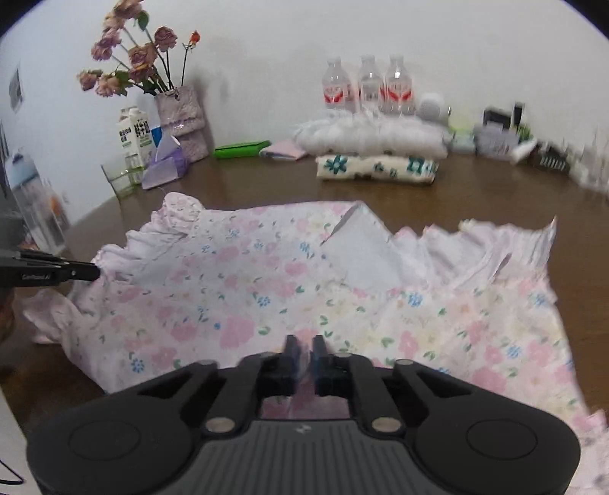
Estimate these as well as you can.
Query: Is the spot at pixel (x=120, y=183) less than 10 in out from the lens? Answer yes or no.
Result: No
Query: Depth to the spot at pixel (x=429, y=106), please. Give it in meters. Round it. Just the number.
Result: 0.49
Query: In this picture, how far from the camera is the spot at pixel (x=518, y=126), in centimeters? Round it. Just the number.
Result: 43
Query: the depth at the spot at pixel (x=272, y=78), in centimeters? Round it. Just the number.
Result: 60
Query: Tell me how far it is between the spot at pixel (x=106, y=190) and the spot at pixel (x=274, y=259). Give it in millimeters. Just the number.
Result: 1336
